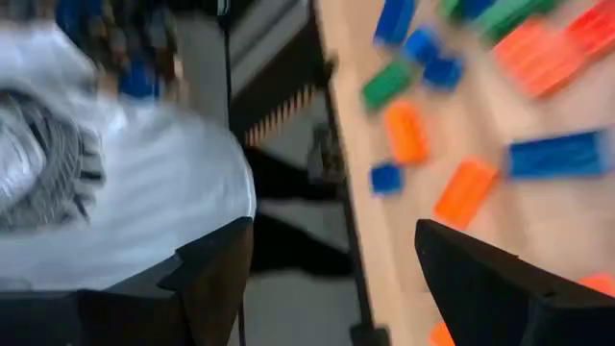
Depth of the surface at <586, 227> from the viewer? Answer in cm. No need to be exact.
24 cm
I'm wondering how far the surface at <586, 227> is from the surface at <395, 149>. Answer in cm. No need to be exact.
18 cm
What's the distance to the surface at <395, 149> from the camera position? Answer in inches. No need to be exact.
14 in
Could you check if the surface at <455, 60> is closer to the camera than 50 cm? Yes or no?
yes
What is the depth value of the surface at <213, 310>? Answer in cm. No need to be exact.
7 cm
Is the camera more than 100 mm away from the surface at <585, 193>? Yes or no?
yes
